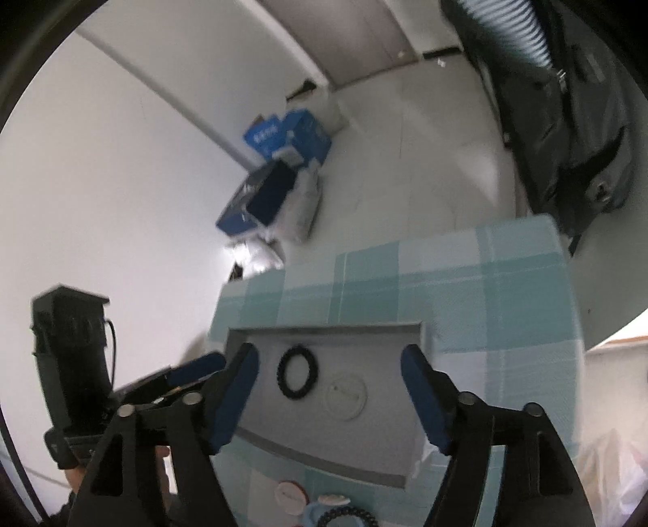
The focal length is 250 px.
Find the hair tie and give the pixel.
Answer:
[298, 377]

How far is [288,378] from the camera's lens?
0.771 feet

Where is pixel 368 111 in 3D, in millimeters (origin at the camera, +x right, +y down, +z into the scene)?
(235, -1056, 1287)

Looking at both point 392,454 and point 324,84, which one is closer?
point 392,454

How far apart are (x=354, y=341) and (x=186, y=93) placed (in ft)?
4.583

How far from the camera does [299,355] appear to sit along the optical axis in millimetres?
239

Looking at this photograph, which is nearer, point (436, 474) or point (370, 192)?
point (436, 474)

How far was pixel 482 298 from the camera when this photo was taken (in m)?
0.168

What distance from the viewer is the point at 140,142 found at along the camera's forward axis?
27.28 inches

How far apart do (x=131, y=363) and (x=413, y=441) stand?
101.3 centimetres

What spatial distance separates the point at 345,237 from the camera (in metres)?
0.904

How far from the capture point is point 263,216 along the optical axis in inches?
36.68

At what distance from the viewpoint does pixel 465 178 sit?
719 mm

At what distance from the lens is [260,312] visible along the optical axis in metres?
0.305

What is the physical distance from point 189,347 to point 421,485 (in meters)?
1.045

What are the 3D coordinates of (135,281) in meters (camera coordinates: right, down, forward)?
(-0.749, 0.003, 0.744)

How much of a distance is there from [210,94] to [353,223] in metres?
1.078

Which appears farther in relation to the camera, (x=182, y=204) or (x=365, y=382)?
(x=182, y=204)

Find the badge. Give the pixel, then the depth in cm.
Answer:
[345, 395], 19.6 cm
